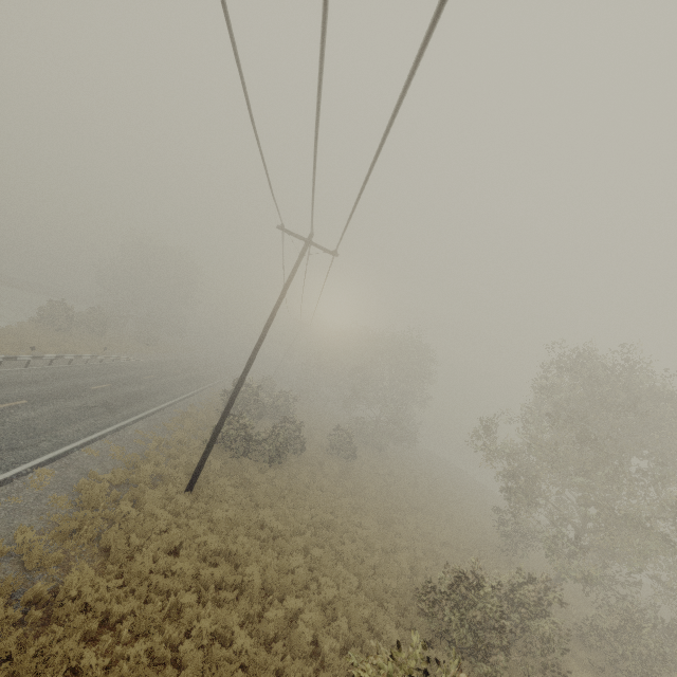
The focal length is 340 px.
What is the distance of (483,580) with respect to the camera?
1098 cm

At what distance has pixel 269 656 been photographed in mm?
8328

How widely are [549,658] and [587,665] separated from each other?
4.57 m

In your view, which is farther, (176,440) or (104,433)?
(176,440)

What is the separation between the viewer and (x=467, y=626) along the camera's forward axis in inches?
398

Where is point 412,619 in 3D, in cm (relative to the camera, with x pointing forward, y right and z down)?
(1193, 259, 990)

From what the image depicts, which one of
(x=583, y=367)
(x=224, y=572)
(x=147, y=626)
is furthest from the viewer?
(x=583, y=367)

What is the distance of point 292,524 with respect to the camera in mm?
14453

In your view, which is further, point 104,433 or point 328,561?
point 104,433

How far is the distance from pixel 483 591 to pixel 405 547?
7601 millimetres

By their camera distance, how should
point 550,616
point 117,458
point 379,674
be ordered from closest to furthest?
point 379,674 → point 550,616 → point 117,458

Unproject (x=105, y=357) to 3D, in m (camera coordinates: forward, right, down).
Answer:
(28.09, -19.36, 1.54)

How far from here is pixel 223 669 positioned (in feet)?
23.1

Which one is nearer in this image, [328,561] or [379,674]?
[379,674]

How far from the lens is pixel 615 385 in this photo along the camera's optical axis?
17438mm

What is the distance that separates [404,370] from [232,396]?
93.6 feet

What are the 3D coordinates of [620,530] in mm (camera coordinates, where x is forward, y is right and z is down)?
(14773, 12304, 8379)

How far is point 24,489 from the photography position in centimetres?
1054

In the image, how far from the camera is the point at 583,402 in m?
16.4

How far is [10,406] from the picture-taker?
1455 cm
